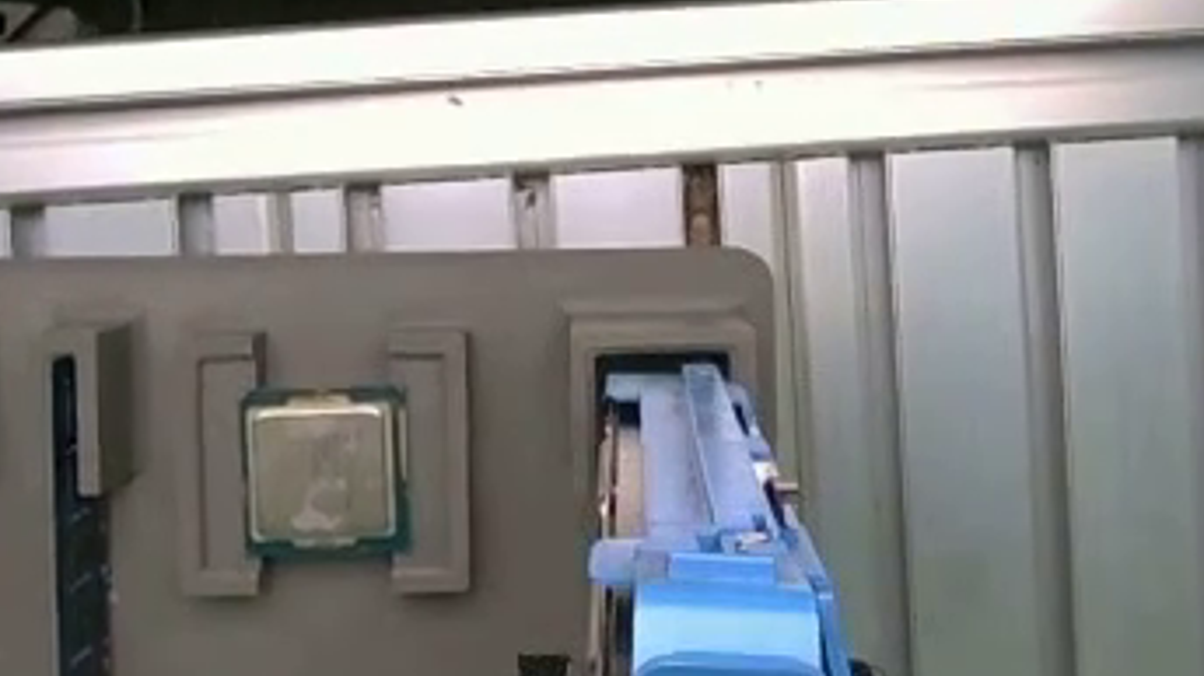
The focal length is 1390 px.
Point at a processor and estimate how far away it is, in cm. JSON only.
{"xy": [320, 478], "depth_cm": 31.0}
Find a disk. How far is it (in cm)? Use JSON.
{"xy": [691, 499], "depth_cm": 16.9}
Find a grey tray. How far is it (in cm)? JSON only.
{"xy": [1, 302], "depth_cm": 31.9}
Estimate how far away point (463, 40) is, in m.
0.33
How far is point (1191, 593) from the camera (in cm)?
33.4
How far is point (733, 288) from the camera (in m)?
0.32
